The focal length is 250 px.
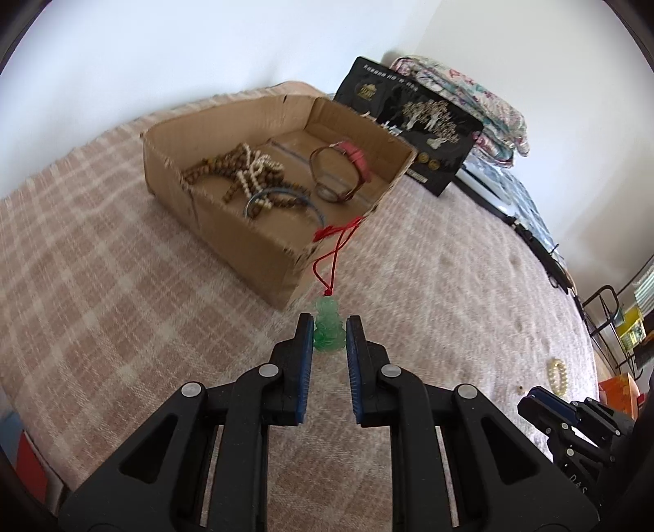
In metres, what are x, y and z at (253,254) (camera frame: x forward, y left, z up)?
(0.130, 0.040, 0.002)

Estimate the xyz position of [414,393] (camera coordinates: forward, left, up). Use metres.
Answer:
(0.065, -0.026, -0.041)

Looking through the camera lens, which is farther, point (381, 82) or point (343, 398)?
point (381, 82)

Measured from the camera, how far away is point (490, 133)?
0.862 metres

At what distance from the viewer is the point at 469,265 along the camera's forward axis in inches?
10.95

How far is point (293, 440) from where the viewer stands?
113mm

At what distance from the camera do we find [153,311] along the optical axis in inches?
5.08

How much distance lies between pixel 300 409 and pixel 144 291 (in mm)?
134

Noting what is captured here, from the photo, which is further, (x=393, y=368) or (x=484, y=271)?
(x=484, y=271)

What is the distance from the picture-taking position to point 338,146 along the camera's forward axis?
0.704 feet

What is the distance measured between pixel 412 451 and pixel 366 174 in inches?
8.58

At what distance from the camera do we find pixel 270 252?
0.122m

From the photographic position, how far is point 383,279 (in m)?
0.212

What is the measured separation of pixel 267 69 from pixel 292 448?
61.2 centimetres

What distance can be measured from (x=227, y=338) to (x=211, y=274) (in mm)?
47

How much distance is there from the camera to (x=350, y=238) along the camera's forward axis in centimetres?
23.0

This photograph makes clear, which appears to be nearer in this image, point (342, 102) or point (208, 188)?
point (208, 188)

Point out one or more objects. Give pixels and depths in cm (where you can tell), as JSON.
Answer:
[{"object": "blue bangle", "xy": [282, 197]}, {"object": "pink-strapped watch", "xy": [348, 172], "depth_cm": 29.8}, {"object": "green jade pendant", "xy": [328, 325], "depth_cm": 12.0}, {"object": "cardboard box", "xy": [245, 242], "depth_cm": 12.5}]
